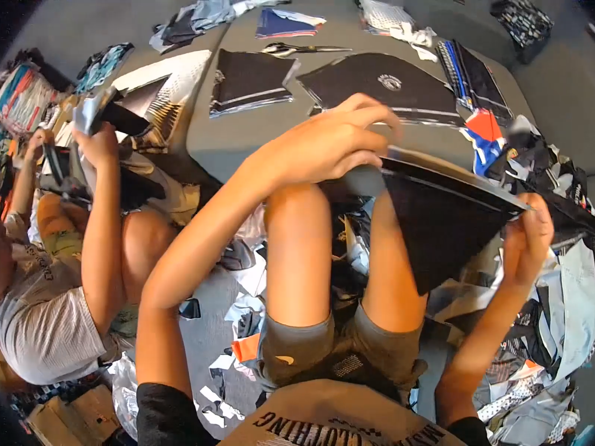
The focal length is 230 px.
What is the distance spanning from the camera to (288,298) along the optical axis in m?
0.334

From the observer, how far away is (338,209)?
2.384 ft

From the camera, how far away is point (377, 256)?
0.350 meters

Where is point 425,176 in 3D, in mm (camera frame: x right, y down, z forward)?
(141, -52, 220)

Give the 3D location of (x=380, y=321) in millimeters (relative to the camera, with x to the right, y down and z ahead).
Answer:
(138, 165, 341)

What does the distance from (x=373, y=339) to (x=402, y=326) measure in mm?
63

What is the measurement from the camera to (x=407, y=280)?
0.312m

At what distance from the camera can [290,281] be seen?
0.331m

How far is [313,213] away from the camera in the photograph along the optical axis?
1.065 feet

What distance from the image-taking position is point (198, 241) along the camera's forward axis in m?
0.227

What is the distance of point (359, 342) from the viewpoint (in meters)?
0.379

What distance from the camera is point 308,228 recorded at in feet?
1.054

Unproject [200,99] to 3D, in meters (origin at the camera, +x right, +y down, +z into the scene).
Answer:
(-0.265, -0.332, 0.509)
